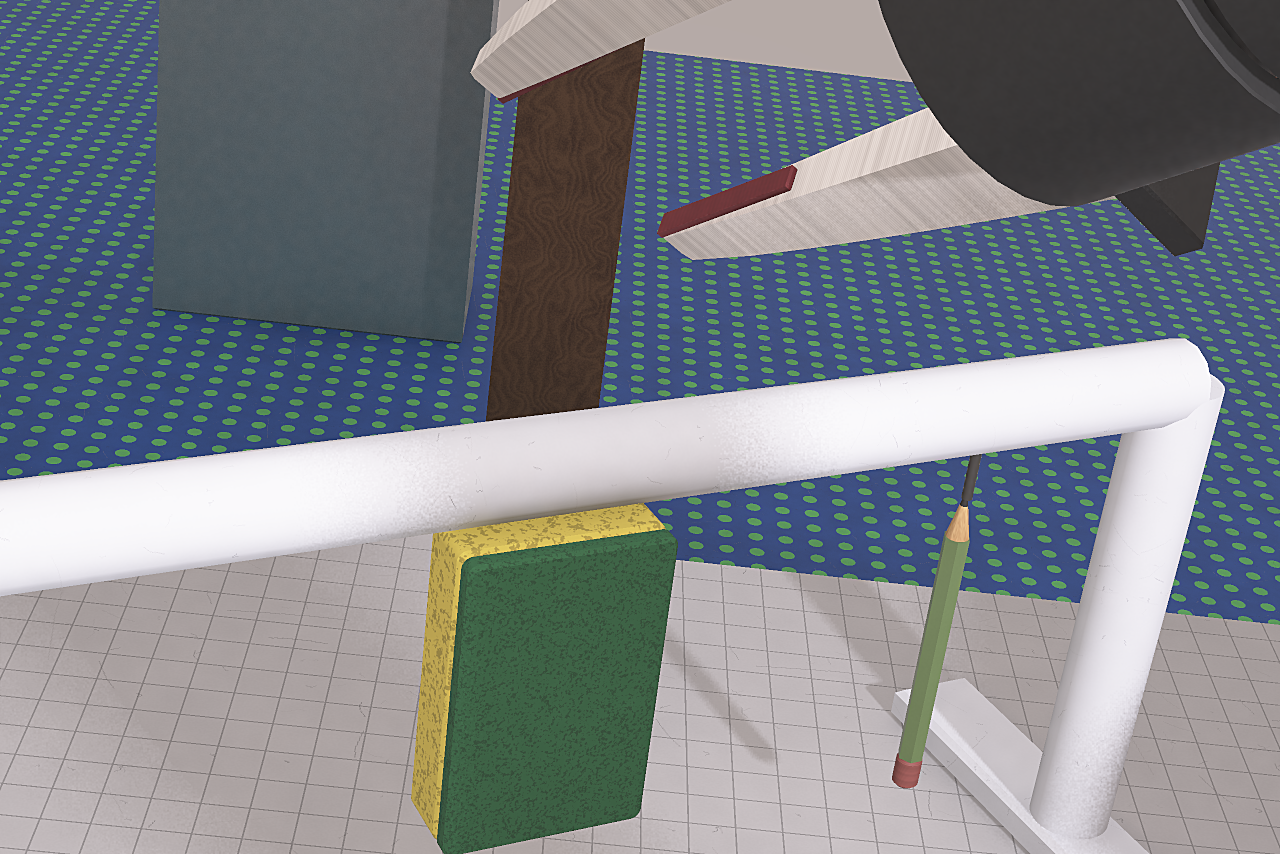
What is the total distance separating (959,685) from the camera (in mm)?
772

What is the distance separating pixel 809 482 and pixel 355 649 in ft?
7.11

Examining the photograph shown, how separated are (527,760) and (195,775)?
0.582 feet

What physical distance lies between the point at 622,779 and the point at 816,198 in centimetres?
25.2

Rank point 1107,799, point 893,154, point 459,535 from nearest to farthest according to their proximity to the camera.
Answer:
point 893,154 < point 459,535 < point 1107,799

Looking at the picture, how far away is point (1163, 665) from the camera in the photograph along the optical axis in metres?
0.82

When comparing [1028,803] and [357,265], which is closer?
[1028,803]

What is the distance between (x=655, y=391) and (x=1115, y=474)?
245.1 centimetres

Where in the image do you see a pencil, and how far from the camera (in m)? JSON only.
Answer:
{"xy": [932, 649], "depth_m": 0.641}

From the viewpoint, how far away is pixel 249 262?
3.10 metres

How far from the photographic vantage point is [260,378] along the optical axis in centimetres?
298.8

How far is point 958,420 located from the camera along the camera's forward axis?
589 millimetres

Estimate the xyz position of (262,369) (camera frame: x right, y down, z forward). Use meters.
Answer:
(-0.518, -0.079, 3.013)

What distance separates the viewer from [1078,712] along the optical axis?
0.68 meters

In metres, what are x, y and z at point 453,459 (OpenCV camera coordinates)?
(-0.044, 0.008, 0.523)

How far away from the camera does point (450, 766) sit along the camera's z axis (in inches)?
21.61

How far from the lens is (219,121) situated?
3.01 m

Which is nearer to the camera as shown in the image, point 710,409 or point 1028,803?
point 710,409
